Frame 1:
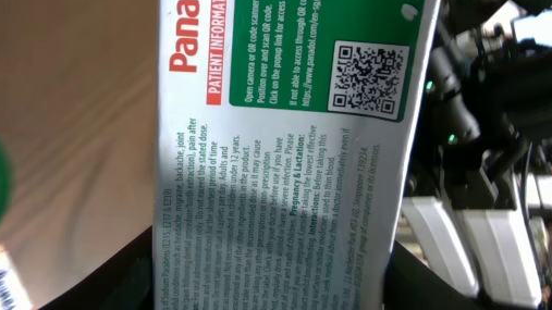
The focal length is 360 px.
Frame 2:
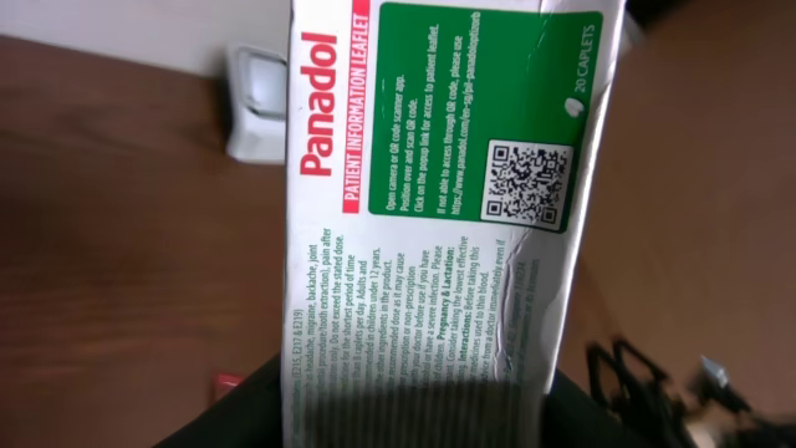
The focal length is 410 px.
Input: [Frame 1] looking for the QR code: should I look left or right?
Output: Right.
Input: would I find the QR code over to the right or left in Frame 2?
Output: Right.
